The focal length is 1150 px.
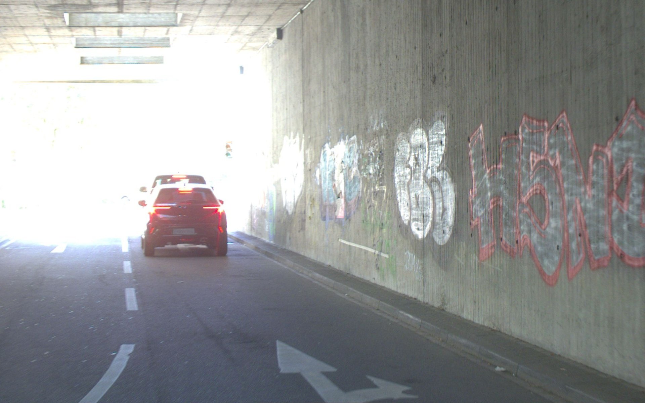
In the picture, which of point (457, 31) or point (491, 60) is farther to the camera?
point (457, 31)

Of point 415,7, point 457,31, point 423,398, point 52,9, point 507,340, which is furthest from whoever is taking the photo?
point 52,9

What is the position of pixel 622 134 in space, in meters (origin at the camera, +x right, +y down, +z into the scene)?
(2.24, -0.47, 8.53)

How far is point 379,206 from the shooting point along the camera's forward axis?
16.7 metres

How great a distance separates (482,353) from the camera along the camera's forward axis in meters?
10.6

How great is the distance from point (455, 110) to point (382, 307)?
3023 millimetres

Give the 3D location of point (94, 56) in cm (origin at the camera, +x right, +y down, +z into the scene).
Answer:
(-579, -357, 2945)

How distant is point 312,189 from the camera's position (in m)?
22.8

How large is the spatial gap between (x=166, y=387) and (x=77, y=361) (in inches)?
64.3

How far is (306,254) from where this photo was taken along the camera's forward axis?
23738mm

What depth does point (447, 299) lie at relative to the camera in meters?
13.2

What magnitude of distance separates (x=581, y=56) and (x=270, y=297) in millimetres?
8098

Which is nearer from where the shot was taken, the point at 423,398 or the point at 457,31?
the point at 423,398

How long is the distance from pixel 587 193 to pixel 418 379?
2.05 meters

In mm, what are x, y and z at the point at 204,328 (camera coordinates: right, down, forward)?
(-1299, 1461, 12938)

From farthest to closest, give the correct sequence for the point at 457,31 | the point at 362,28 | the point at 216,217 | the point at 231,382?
1. the point at 216,217
2. the point at 362,28
3. the point at 457,31
4. the point at 231,382

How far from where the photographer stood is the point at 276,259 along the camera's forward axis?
24828 mm

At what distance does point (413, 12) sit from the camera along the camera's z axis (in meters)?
14.6

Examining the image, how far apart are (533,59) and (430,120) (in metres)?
3.66

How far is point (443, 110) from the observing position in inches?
522

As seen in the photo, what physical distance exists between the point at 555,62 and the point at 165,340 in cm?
488

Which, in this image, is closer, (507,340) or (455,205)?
(507,340)

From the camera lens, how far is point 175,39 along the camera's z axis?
26.3 m
